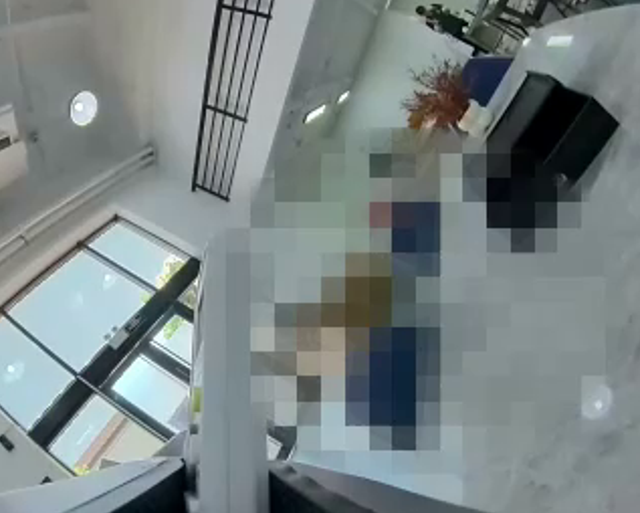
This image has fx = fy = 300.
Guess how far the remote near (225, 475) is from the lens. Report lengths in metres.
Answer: 0.07 metres
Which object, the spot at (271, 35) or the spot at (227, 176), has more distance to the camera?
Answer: the spot at (227, 176)
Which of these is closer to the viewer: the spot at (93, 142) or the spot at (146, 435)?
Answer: the spot at (146, 435)
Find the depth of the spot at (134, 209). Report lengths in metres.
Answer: 4.32 metres
